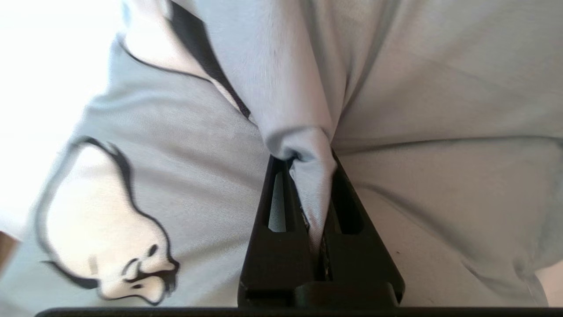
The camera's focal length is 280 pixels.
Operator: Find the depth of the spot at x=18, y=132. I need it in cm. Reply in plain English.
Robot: 37.4 centimetres or so.
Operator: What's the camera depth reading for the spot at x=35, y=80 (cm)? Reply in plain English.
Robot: 35.9 centimetres, roughly.
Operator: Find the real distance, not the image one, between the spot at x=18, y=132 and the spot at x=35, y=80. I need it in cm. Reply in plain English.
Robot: Roughly 7.5 centimetres in a straight line.
